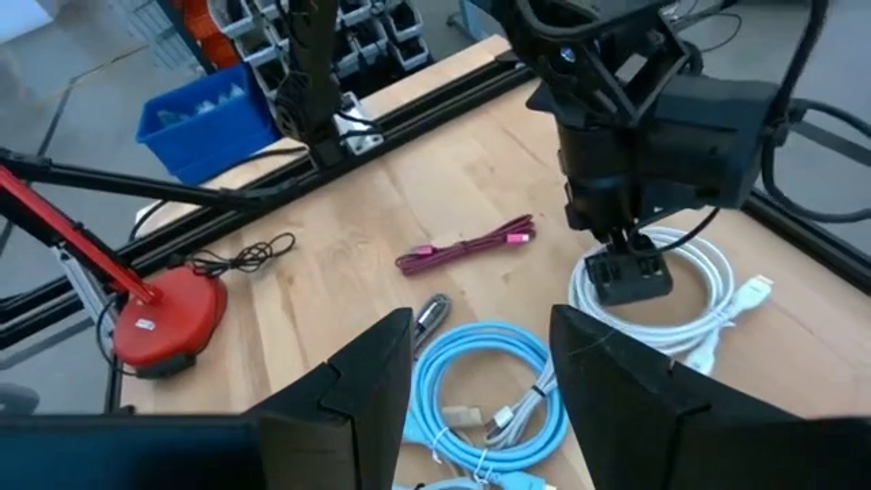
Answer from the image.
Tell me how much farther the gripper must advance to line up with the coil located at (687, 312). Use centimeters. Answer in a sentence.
The axial distance from the jaws to the coil located at (687, 312) is 26.8 cm.

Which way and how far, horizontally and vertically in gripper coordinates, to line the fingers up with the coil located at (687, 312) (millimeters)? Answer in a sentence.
The alignment correction needed for the coil located at (687, 312) in gripper coordinates is 225 mm to the right and 146 mm down.

